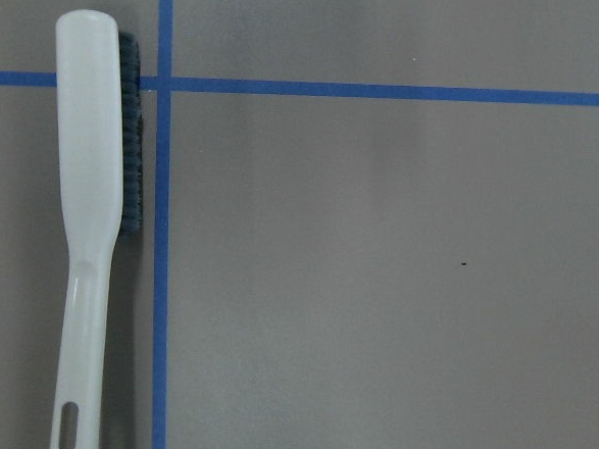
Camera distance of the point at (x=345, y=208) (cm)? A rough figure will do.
36 cm

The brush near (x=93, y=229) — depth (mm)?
302 mm

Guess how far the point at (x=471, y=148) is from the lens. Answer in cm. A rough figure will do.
36 cm

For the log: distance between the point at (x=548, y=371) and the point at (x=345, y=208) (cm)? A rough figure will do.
21 cm

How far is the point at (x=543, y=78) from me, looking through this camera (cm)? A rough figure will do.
36 cm

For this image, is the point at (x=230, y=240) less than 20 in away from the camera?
yes

